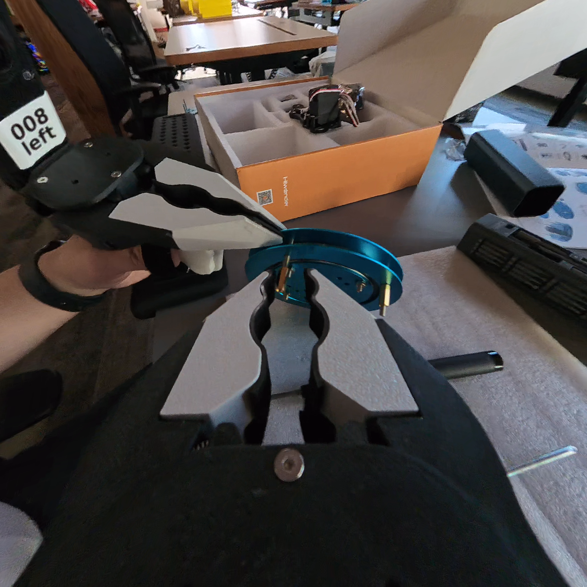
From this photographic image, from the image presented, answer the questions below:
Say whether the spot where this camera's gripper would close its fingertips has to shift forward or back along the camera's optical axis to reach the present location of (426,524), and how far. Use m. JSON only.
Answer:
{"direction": "back", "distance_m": 0.111}

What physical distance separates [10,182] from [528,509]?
1.245ft

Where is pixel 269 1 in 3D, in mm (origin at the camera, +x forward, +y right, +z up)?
(3479, -343, 4118)

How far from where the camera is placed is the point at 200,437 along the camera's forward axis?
2.38 inches

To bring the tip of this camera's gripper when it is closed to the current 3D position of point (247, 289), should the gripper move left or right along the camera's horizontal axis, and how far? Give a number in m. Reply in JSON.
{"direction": "left", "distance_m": 0.020}

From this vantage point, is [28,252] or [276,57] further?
[28,252]

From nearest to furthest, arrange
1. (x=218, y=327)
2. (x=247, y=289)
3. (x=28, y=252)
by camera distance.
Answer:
(x=218, y=327) < (x=247, y=289) < (x=28, y=252)

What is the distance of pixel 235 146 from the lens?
387 millimetres

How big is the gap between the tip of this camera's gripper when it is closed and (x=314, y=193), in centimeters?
22.0

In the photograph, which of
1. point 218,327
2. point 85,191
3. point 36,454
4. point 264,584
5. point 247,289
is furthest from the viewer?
point 36,454

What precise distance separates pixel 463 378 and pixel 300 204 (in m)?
0.27

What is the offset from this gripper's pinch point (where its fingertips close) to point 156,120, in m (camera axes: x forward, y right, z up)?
(0.435, -0.327, 0.400)

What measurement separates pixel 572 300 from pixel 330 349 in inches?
11.24

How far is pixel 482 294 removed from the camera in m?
0.26

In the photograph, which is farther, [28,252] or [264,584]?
[28,252]

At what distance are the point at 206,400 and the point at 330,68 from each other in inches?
41.60

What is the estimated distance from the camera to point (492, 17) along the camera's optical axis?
45.8 cm

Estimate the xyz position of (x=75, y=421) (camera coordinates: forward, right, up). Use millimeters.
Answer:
(333, -295, -174)

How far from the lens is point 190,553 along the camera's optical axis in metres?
0.04

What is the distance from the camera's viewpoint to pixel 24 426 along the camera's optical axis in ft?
0.96

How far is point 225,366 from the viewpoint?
7.6 centimetres

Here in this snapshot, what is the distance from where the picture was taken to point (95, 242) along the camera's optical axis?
145mm

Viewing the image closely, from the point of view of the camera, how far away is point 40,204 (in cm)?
15.1

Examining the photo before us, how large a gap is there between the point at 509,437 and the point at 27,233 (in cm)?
236.2

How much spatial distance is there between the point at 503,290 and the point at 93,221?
0.36 meters

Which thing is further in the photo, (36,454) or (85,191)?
(36,454)

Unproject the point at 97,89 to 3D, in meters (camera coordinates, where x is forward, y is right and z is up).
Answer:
(1.755, -1.398, 1.457)
